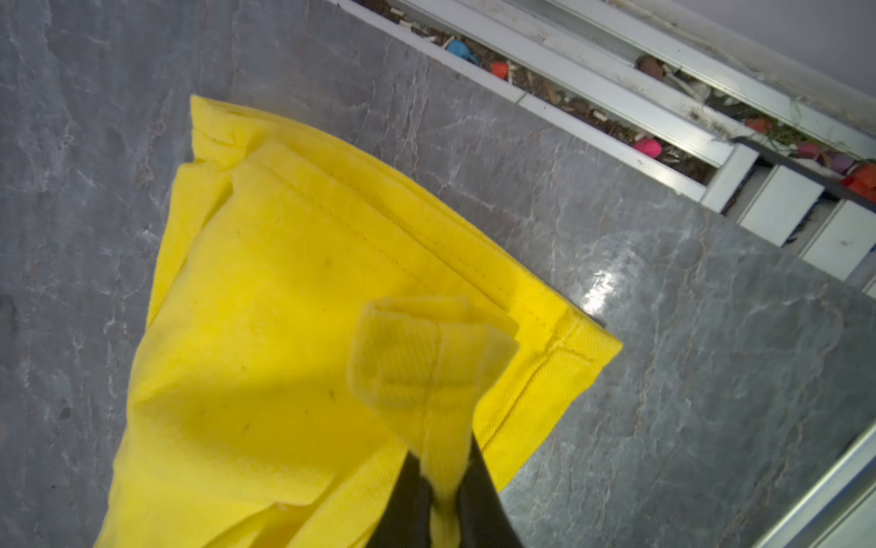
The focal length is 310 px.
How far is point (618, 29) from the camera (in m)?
0.131
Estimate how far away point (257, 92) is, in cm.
14.0
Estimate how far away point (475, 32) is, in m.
0.130
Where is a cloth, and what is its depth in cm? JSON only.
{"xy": [305, 236], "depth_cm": 13.7}
